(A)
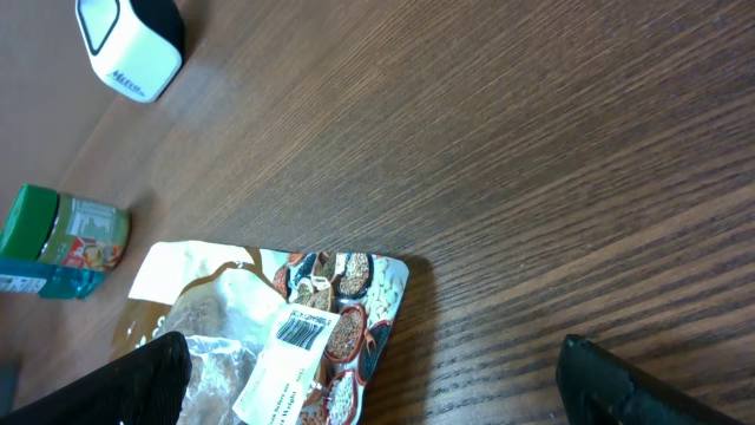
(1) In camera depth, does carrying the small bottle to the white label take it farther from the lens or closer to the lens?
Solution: closer
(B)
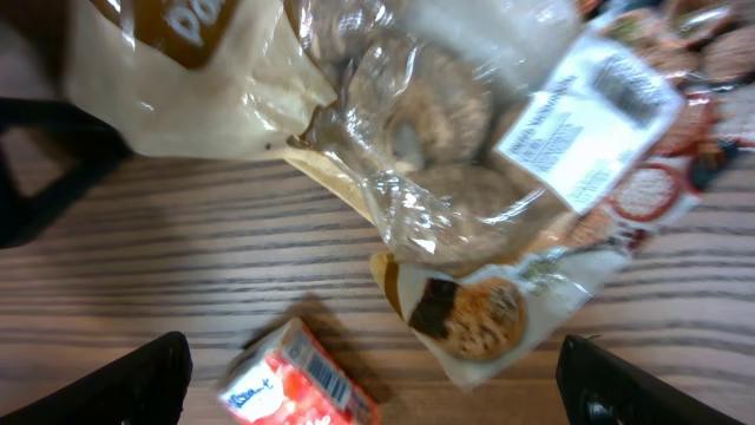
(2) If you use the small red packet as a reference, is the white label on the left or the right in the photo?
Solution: right
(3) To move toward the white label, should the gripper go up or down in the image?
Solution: up
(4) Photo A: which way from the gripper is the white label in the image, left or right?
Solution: left
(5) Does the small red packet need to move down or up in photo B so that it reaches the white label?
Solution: up
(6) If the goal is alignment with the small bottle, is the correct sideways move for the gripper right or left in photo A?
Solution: left
